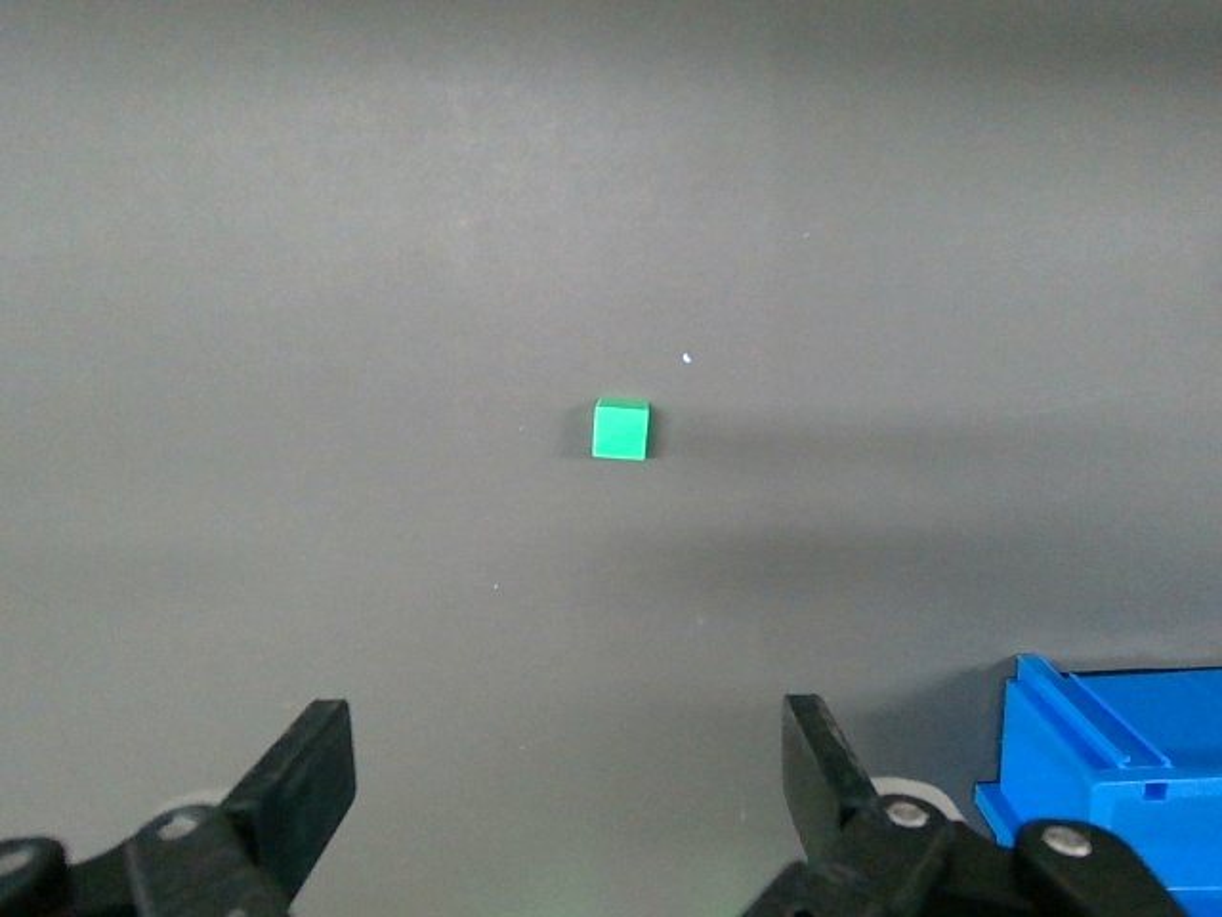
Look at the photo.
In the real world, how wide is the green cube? Probably around 0.036 meters.
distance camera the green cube Approximately 0.502 meters.
